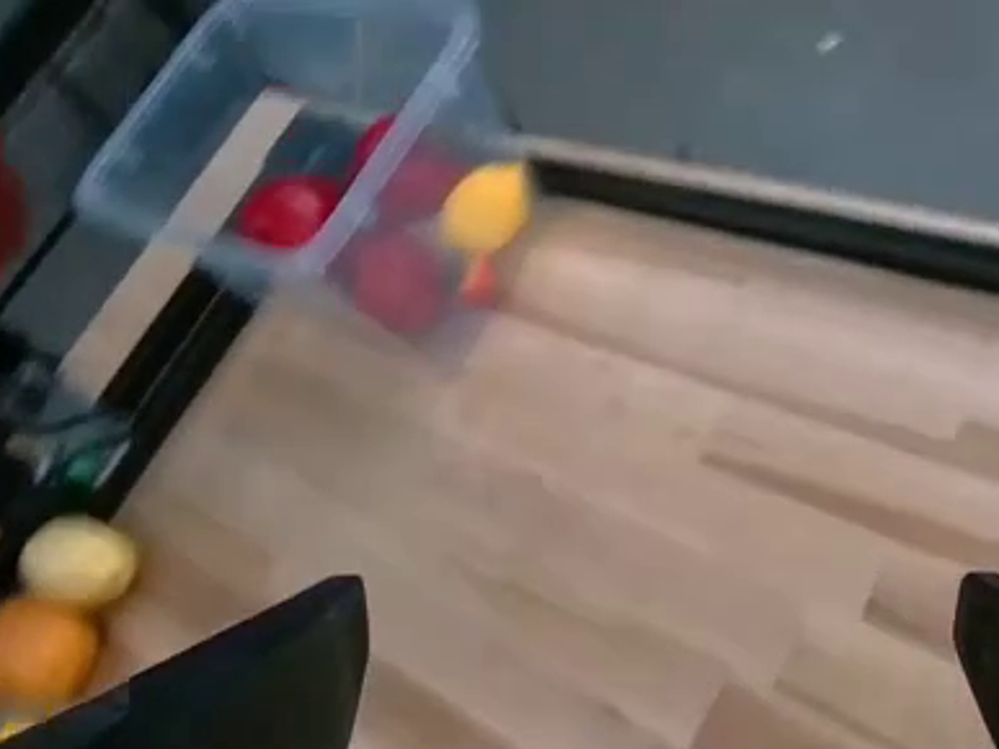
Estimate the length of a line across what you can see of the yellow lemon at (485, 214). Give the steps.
Real size: about 5.1 cm
Edges: (485, 166), (485, 251)
Apparent size = 251 - 166 = 85 px
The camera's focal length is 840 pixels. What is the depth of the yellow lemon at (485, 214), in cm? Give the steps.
Depth = focal length * real size / apparent size = 840 * 5.1 / 85 = 50.4 cm
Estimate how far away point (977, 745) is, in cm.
35.2
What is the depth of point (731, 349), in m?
0.479
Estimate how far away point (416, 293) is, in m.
0.497
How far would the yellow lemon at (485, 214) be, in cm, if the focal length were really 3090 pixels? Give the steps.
Depth = focal length * real size / apparent size = 3090 * 5.1 / 85 = 185.4 cm
